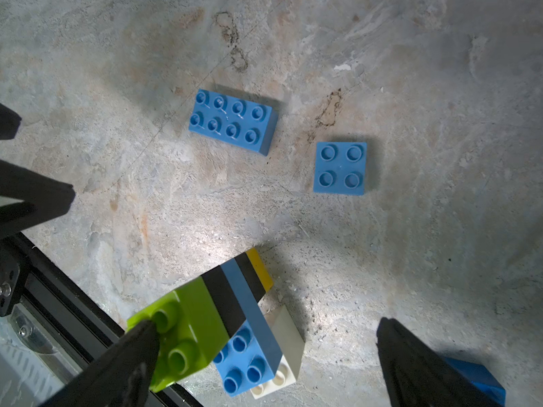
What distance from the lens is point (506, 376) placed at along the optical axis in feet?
0.493

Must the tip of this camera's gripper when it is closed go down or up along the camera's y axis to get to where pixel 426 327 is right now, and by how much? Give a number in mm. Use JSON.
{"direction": "down", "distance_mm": 28}

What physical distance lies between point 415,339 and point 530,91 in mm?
162

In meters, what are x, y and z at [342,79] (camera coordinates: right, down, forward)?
(0.051, -0.083, 0.166)

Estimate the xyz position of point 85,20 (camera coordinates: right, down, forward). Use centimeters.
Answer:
(-18.5, -16.9, 21.8)

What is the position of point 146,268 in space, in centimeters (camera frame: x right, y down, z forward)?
(-11.6, 5.6, 20.9)

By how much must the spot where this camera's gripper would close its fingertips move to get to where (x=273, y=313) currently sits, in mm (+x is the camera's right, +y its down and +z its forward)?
(4, 27, 77)

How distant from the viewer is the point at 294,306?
17.9 centimetres

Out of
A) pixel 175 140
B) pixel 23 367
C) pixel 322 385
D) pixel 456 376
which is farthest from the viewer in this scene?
pixel 23 367

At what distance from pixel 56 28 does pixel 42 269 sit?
9.43 inches

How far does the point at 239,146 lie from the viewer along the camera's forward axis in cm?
16.8

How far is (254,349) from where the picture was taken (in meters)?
0.126

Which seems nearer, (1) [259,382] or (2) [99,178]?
(1) [259,382]

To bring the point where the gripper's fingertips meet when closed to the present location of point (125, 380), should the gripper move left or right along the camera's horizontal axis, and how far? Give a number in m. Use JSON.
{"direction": "left", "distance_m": 0.048}

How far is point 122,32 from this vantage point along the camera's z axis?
208 millimetres

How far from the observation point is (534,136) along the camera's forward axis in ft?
0.468

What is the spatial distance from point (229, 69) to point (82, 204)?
192 millimetres

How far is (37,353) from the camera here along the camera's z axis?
24.9cm

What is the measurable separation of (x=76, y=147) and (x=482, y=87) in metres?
0.339

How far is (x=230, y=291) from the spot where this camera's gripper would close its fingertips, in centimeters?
3.9

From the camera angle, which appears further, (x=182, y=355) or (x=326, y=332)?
(x=326, y=332)

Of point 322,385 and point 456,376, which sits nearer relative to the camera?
point 456,376

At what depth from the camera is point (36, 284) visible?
247mm

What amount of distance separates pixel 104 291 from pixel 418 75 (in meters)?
0.316

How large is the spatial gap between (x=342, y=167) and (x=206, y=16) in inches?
6.46

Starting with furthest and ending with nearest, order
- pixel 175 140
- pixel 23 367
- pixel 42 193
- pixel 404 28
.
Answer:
pixel 23 367 > pixel 175 140 > pixel 404 28 > pixel 42 193

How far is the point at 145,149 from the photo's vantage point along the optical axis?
20.6 cm
